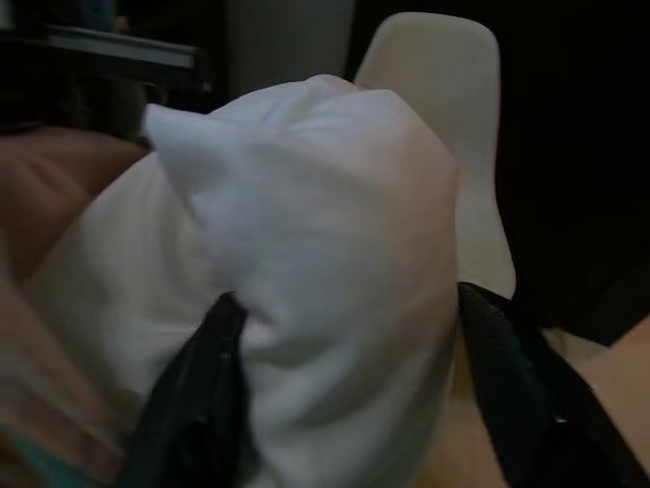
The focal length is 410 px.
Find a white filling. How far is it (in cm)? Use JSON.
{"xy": [325, 255], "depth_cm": 7.2}
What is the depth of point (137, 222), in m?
0.103
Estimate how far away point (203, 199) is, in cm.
7.8
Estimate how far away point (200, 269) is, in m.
0.096
